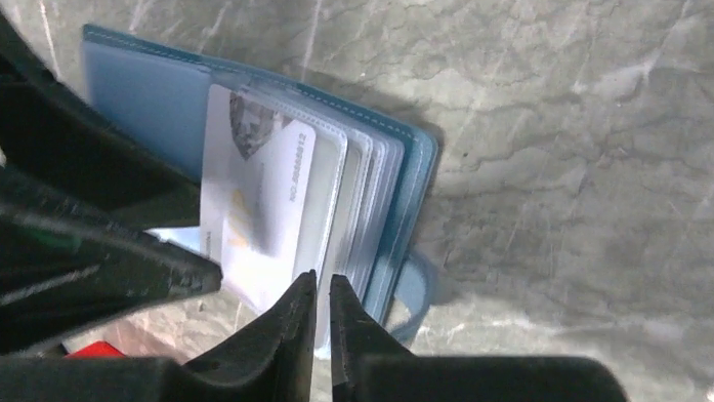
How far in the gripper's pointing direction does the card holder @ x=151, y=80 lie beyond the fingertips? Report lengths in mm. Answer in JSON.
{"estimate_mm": 74}
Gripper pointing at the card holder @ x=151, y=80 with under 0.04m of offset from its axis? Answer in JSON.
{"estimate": false}
